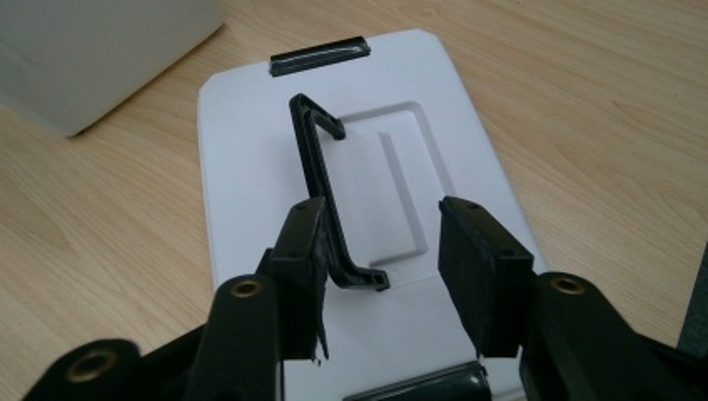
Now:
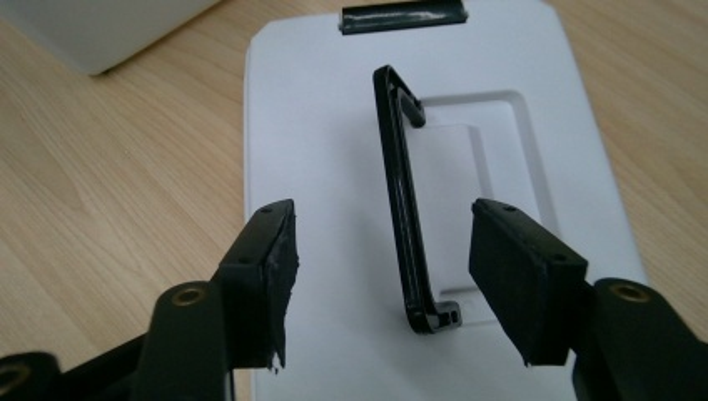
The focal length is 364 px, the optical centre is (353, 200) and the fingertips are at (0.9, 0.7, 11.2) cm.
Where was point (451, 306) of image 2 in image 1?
[377, 272]
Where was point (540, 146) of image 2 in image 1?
[437, 140]
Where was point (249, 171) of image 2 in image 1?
[207, 194]
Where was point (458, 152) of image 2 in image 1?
[374, 155]
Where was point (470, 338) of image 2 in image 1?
[396, 297]
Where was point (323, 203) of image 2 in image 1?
[270, 209]
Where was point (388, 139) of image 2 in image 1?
[304, 150]
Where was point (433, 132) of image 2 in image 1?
[352, 142]
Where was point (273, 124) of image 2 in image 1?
[223, 153]
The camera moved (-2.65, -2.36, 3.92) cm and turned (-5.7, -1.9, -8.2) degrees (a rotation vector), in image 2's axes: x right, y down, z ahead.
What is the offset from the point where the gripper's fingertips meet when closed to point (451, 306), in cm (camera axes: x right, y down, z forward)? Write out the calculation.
Same point in image 1: (377, 272)
Lens distortion: small
With the camera's turn undone = (377, 272) rotated by (5.7, 1.9, 8.2) degrees = (381, 239)
Parallax in x = 381 - 451 = -70 px
Pixels from centre = 381 - 353 = 28 px
Depth = (focal length * move right - pixels from centre * move ahead) / parallax = (364 * (-2.65) - 28 * 3.92) / (-70) = (-964.6 - 109.76) / (-70) = -1074.36 / (-70) = 15.3 cm
Right of the camera = (x - centre x) * depth / focal length = (451 - 353) * 15.3 / 364 = 4.1 cm
Down from the camera = (y - centre y) * depth / focal length = (306 - 200) * 15.3 / 364 = 4.5 cm
Offset = (right, down, depth) - fingertips = (4.1, 4.5, 15.3) - (0.9, 0.7, 11.2) = (3.2, 3.8, 4.1) cm
Between the fingers? no
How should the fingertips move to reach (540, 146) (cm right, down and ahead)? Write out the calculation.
Same point in image 1: (437, 140)
Lens distortion: small
With the camera's turn undone = (437, 140) rotated by (5.7, 1.9, 8.2) degrees = (462, 115)
Parallax in x = 462 - 540 = -78 px
Pixels from centre = 462 - 353 = 109 px
Depth = (focal length * move right - pixels from centre * move ahead) / parallax = (364 * (-2.65) - 109 * 3.92) / (-78) = (-964.6 - 427.28) / (-78) = -1391.88 / (-78) = 17.8 cm
Right of the camera = (x - centre x) * depth / focal length = (540 - 353) * 17.8 / 364 = 9.1 cm
Down from the camera = (y - centre y) * depth / focal length = (146 - 200) * 17.8 / 364 = -2.6 cm
Offset = (right, down, depth) - fingertips = (9.1, -2.6, 17.8) - (0.9, 0.7, 11.2) = (8.2, -3.3, 6.6) cm
Between the fingers? no
